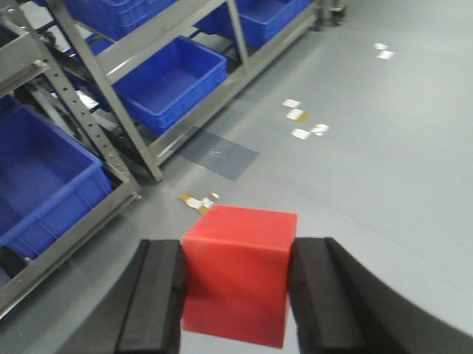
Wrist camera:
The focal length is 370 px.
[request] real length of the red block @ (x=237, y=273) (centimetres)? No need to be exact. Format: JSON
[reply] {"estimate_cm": 4}
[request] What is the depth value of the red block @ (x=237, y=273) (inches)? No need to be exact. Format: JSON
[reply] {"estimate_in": 4}
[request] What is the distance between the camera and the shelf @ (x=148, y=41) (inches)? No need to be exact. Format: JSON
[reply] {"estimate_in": 45}
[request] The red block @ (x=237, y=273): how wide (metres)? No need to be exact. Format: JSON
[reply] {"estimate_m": 0.03}
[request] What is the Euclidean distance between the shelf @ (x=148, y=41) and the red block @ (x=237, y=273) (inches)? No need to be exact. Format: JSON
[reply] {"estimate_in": 45}
